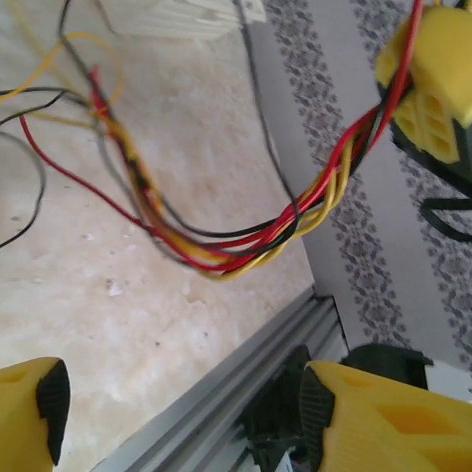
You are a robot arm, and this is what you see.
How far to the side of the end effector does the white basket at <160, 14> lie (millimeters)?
left by 23
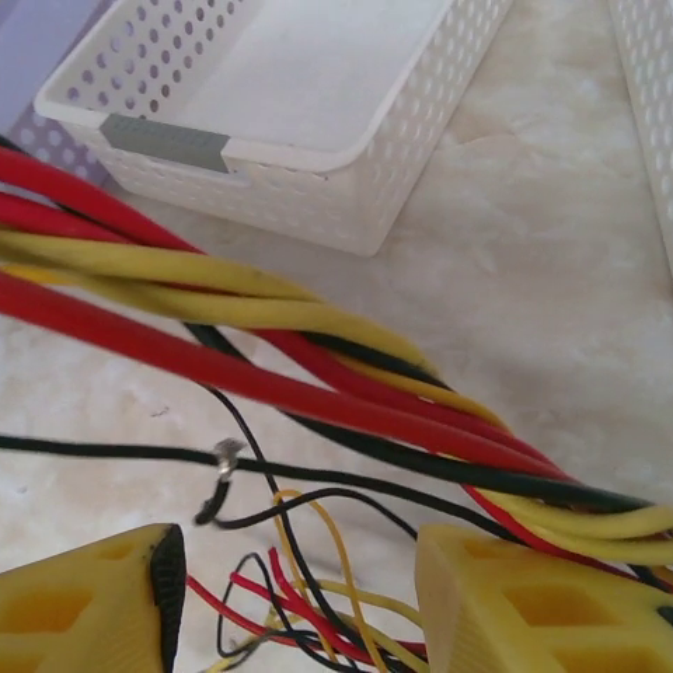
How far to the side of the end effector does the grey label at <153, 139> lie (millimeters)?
left by 69
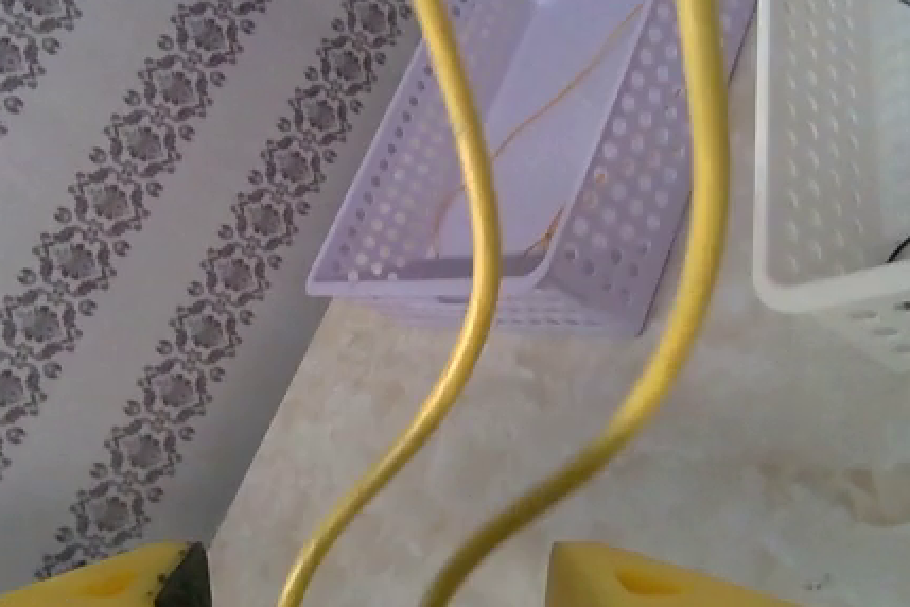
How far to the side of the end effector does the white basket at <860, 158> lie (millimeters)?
right by 212
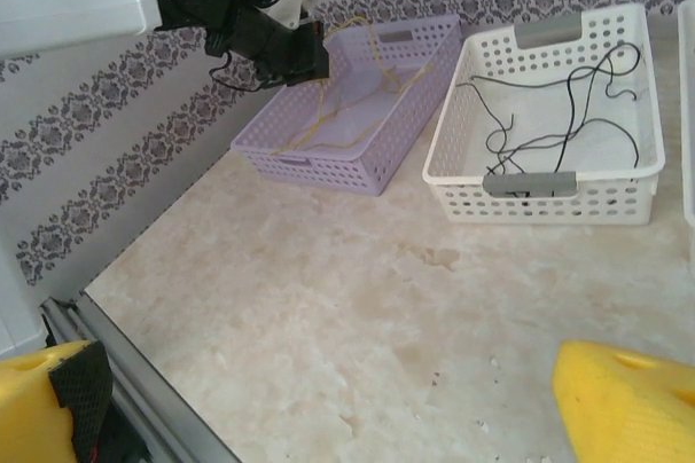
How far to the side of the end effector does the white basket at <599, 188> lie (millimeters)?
right by 240
